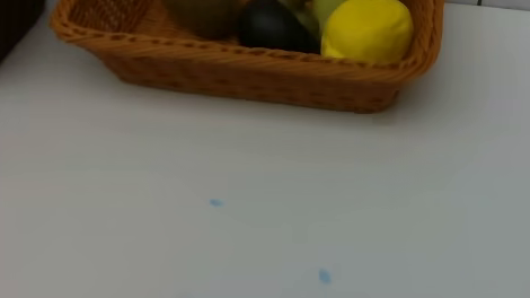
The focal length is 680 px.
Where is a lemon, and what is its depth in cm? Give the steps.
Position in the image: (370, 28)
Edge pixels: (327, 21), (413, 33)
Apparent size = sqrt((413 - 327)^2 + (33 - 21)^2) = 87 px
Real size: about 6.9 cm
Distance from the camera = focal length * real size / apparent size = 680 * 6.9 / 87 = 53.9 cm
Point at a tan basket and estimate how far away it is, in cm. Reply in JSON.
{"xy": [109, 14], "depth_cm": 58.2}
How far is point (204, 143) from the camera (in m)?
0.527
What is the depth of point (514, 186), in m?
0.505
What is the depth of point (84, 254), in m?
0.453
